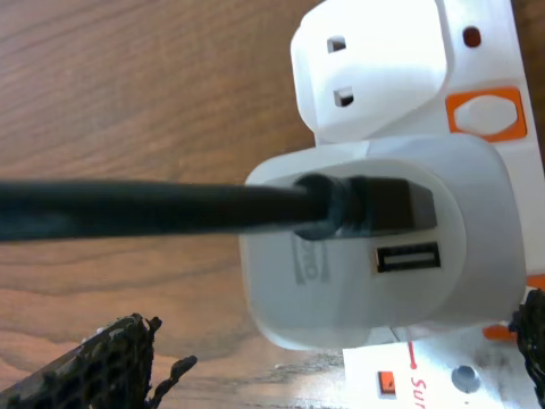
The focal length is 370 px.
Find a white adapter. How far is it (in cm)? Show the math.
Position in the image: (338, 289)
Opposite edges: (242, 259), (518, 222)
Size in pixels = sqrt((518 - 242)^2 + (259 - 222)^2) = 278 px
Real size ≈ 6.5 cm
Distance from the camera = focal length * real size / size in pixels = 370 * 6.5 / 278 = 8.7 cm
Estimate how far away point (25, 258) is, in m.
0.216
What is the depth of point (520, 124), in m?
0.105
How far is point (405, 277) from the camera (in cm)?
7.8
